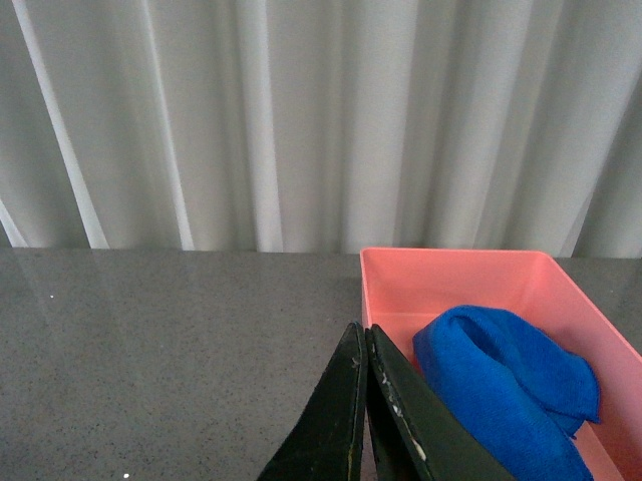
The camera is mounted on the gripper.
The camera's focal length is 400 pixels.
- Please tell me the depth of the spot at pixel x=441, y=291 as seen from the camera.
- ~543 mm
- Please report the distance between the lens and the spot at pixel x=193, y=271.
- ~653 mm
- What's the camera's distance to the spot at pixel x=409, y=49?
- ~535 mm
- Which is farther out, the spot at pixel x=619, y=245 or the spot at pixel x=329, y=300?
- The spot at pixel x=619, y=245
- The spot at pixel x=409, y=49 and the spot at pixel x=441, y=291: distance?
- ~330 mm
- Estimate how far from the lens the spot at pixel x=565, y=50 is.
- ~561 mm
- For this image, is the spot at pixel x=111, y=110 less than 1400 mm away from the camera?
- Yes
